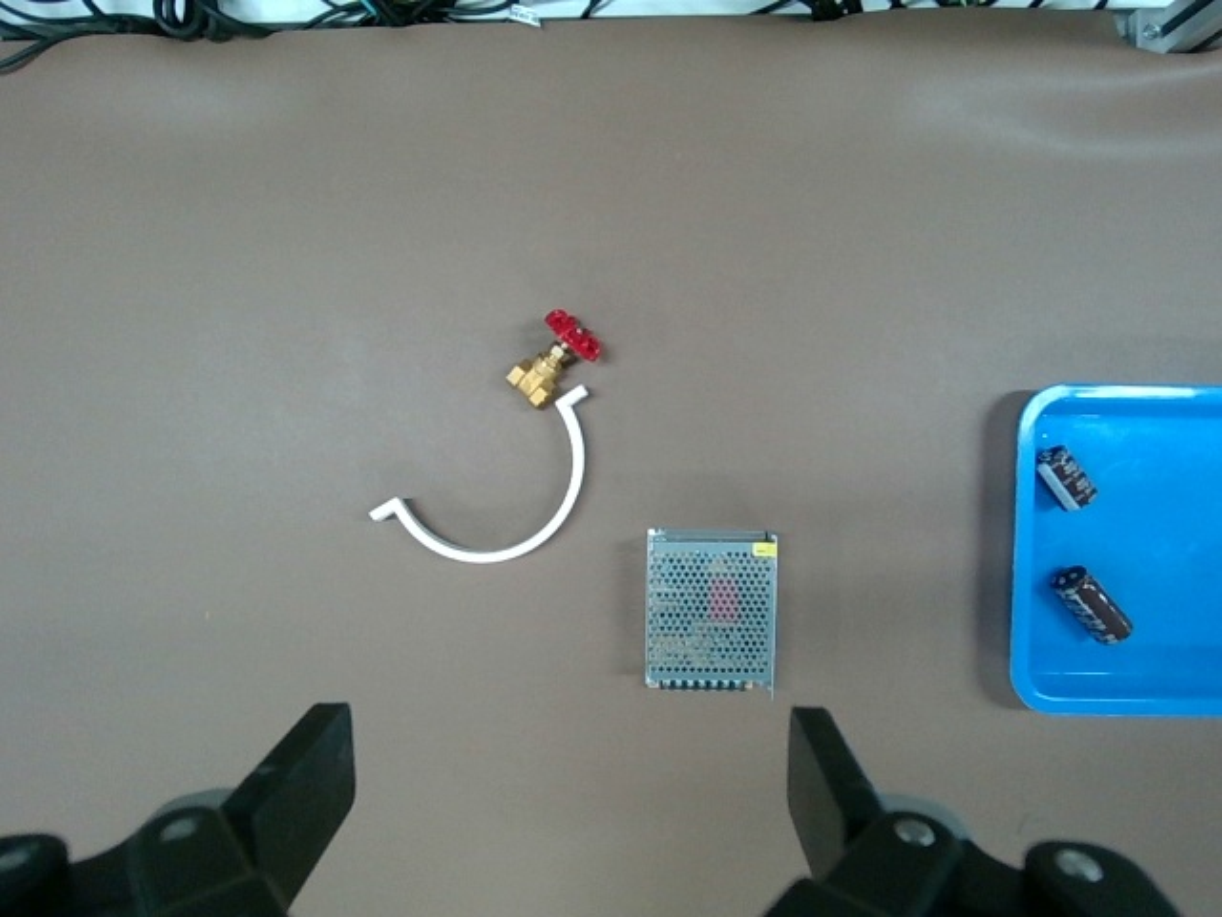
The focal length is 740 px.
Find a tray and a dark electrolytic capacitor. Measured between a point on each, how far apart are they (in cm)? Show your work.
Tray: pixel (1148, 440), depth ~ 60.7 cm
Dark electrolytic capacitor: pixel (1079, 591), depth ~ 58.4 cm
Offset across the image ~ 14.1 cm
Depth offset = 60.7 - 58.4 = 2.3 cm
Distance = sqrt(offset across the image**2 + depth offset**2) = sqrt(14.1**2 + 2.3**2) = 14.3 cm
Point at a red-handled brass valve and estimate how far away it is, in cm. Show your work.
Location: (537, 377)
Edges: (520, 389), (582, 327)
Apparent size = sqrt((582 - 520)**2 + (389 - 327)**2) = 88 px
Physical size ~ 7.0 cm
Distance from the camera = focal length * physical size / apparent size = 740 * 7.0 / 88 = 58.9 cm
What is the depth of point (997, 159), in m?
0.60
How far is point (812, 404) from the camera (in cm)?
60.8
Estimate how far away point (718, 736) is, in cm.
61.5
